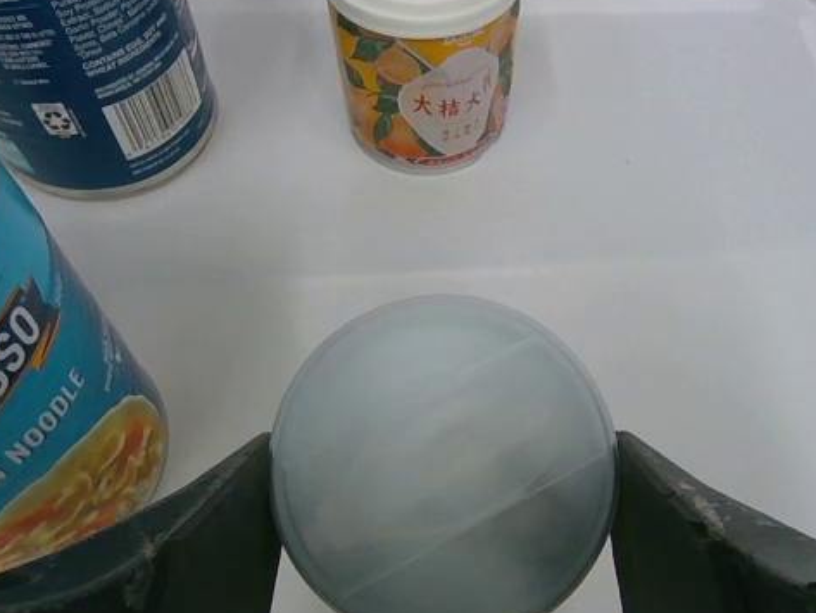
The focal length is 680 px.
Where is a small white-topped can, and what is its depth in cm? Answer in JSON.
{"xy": [425, 16], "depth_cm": 20.5}
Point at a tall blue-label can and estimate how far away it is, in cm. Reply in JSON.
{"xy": [64, 45], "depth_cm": 19.6}
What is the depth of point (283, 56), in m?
0.29
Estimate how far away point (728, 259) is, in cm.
24.7
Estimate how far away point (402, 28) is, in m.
0.21
